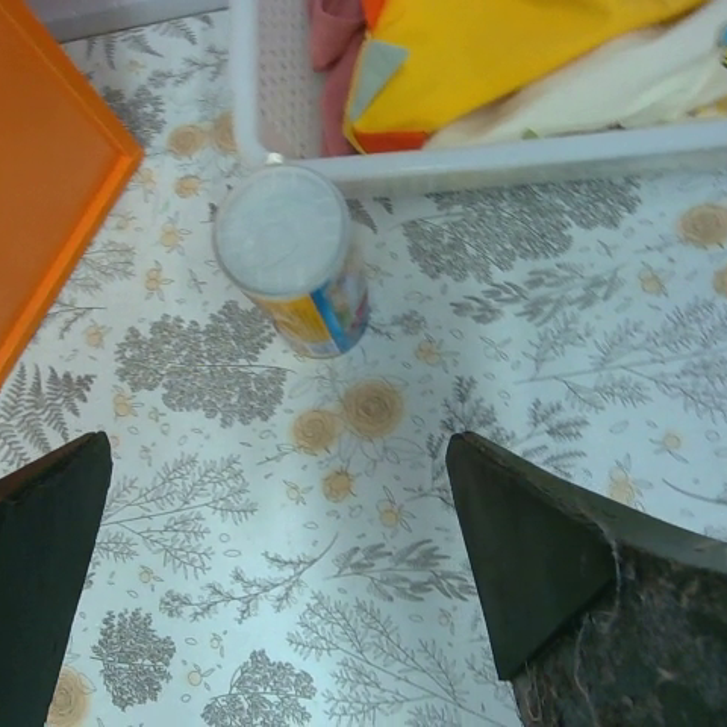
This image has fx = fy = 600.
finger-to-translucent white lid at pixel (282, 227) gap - 15 cm
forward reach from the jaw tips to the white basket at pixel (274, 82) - 29 cm
